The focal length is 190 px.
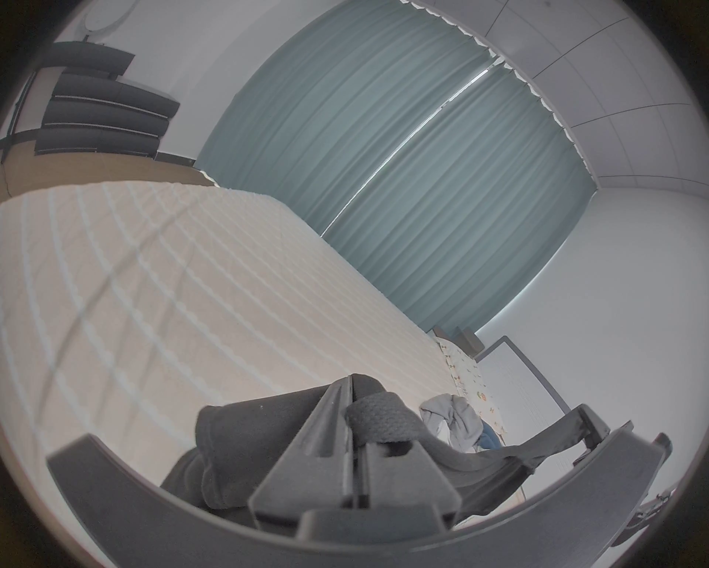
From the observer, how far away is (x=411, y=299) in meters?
1.647

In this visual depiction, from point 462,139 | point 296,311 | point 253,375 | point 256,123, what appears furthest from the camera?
point 256,123

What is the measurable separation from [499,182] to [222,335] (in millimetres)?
1955

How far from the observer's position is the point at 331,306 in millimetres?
660

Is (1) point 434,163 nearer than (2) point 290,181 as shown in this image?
Yes

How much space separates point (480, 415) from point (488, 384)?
1.608 ft

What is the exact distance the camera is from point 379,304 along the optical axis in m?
1.078

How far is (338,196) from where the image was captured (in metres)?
1.445

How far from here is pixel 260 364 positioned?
309 mm

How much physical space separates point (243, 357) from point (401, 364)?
1.936ft

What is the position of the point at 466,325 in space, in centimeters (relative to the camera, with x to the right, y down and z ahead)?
(109.9, 41.1, 167.5)

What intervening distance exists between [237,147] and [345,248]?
4.663 feet

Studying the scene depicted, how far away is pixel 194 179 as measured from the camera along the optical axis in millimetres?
1328

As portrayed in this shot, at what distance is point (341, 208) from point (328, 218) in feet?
0.456

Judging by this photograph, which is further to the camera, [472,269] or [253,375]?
[472,269]

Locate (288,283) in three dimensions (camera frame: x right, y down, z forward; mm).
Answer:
(-199, 0, 570)

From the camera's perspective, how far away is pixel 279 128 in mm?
1302

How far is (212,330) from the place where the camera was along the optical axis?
0.282 m

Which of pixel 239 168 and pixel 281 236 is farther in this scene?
pixel 239 168

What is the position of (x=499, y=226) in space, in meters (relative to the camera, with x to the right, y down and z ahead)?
(1.240, -0.482, 1.349)

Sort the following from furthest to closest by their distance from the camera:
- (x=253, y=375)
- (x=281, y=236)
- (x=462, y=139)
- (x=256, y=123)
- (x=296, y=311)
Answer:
(x=256, y=123) > (x=462, y=139) > (x=281, y=236) > (x=296, y=311) > (x=253, y=375)

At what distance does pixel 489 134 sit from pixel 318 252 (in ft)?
5.553

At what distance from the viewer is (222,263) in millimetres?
412
